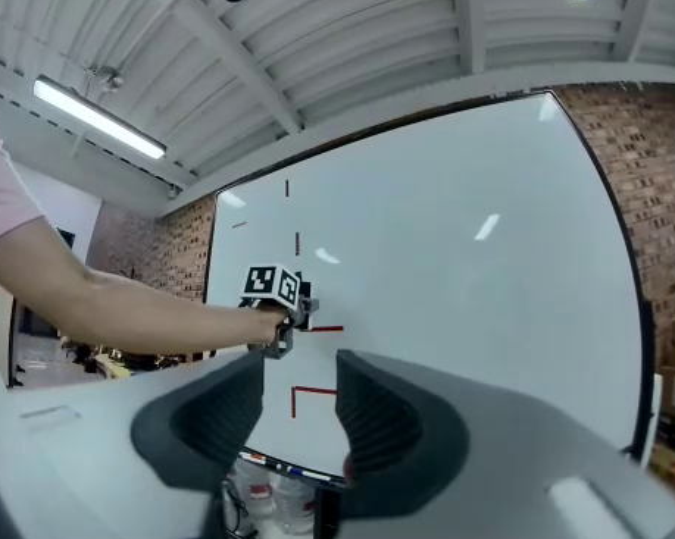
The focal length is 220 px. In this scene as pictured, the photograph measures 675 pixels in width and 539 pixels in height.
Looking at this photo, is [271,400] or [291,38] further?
[291,38]

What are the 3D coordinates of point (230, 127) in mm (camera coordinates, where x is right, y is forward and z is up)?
(-979, 1665, 1341)

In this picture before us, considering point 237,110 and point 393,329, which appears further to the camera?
point 237,110

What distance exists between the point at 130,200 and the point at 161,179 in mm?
499

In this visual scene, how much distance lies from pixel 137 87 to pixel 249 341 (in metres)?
2.199

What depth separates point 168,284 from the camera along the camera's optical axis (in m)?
1.946

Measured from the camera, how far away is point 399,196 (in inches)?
20.16

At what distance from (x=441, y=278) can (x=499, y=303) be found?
0.405 feet

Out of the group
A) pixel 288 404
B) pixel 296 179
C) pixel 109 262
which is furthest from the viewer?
pixel 109 262

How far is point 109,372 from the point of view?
122.0 centimetres

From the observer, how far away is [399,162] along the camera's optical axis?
52.6cm

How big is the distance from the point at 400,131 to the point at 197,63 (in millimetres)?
1654

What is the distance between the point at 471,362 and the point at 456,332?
2.52 inches

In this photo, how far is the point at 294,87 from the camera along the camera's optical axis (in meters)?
1.400

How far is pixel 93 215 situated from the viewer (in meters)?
4.202

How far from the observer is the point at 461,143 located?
47.3cm

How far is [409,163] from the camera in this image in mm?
515

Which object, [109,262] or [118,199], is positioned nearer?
[118,199]

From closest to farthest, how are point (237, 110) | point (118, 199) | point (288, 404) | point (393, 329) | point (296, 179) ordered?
1. point (393, 329)
2. point (288, 404)
3. point (296, 179)
4. point (237, 110)
5. point (118, 199)

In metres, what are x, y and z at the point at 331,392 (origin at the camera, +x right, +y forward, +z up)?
(-0.007, 0.485, -0.282)

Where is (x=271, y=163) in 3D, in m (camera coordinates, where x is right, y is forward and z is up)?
(-0.549, 1.698, 0.904)

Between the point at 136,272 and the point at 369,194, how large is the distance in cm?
336.6

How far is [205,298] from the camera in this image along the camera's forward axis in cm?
69.1
